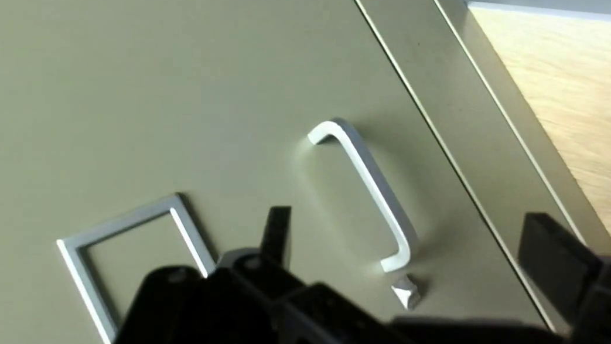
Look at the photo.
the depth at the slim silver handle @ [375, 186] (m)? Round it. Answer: Its depth is about 0.23 m.
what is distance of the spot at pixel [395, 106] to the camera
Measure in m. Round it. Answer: Maybe 0.30 m.
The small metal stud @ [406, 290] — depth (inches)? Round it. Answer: The camera is 10 in from the small metal stud @ [406, 290].
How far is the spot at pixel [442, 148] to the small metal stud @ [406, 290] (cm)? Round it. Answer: I'd say 12 cm.
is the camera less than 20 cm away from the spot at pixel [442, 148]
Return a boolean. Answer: False
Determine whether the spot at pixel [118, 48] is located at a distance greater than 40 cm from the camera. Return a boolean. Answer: False
